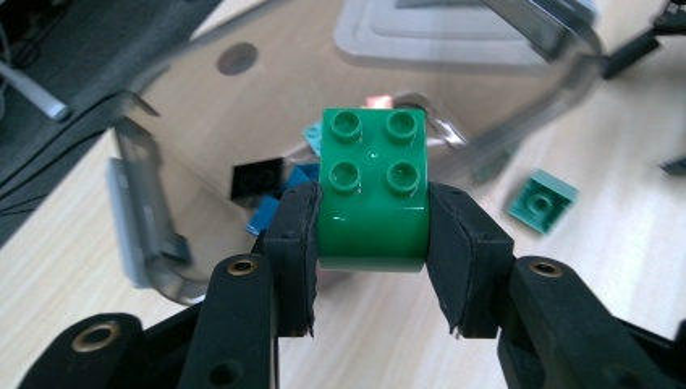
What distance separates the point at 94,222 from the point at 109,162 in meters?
0.16

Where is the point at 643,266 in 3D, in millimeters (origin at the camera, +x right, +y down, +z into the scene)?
(203, 49, 235)

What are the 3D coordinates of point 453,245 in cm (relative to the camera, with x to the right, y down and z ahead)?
(2.4, 1.1, 7.7)

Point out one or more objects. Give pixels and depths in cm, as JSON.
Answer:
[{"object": "green four-stud brick", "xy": [372, 190], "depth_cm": 9.1}]

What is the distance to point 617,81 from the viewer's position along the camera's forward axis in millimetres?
298

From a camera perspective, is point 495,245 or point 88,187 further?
point 88,187

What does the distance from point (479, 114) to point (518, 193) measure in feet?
0.28

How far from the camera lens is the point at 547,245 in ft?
0.83

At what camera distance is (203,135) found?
26.7cm

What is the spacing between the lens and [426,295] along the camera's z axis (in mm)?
254

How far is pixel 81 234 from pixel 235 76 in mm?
228

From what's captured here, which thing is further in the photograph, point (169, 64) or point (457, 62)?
point (457, 62)

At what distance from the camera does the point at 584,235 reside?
250mm

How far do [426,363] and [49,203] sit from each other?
394 mm

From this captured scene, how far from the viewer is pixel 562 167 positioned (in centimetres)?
27.5

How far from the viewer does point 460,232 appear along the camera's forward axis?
7.4cm

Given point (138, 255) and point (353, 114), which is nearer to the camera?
point (353, 114)

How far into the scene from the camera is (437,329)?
0.796 ft
